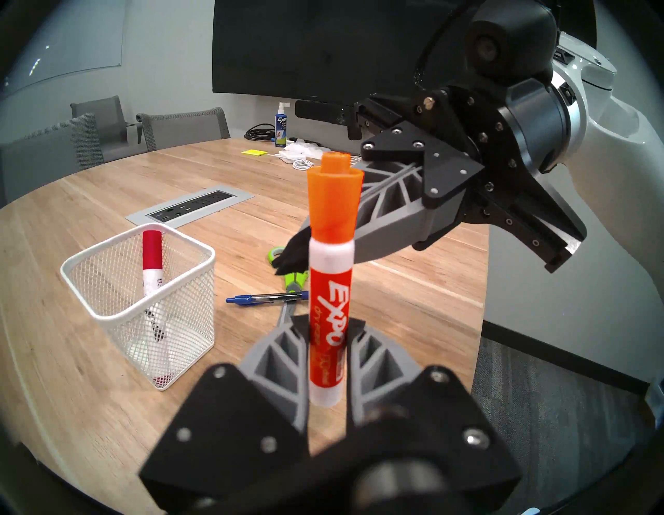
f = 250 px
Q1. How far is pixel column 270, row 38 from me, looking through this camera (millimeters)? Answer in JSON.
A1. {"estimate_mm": 978}

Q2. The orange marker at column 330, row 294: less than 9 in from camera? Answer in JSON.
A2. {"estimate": true}

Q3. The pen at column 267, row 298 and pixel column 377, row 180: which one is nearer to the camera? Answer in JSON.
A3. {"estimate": "pixel column 377, row 180"}

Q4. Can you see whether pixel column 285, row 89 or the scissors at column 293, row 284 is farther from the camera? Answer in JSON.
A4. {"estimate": "pixel column 285, row 89"}

